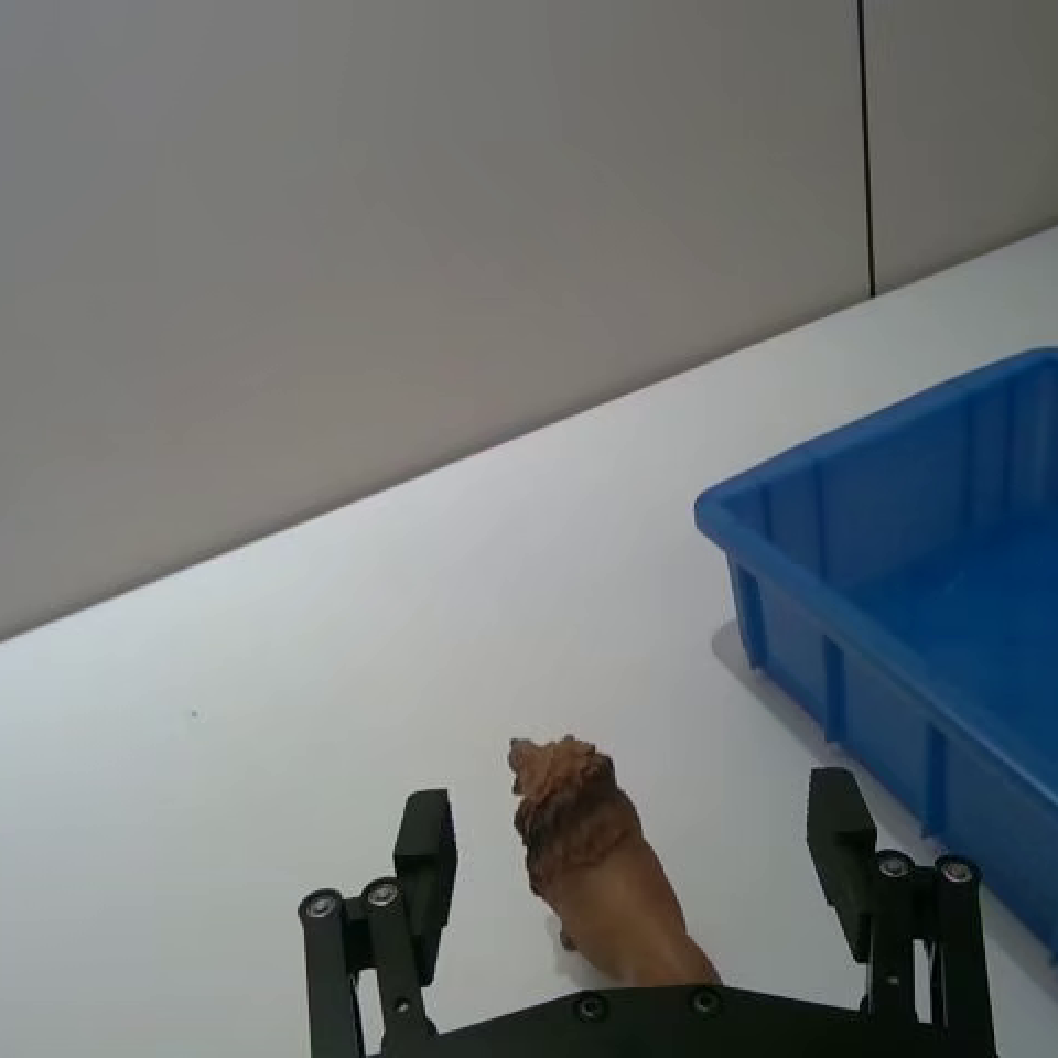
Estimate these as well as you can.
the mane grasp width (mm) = 26
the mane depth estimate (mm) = 206
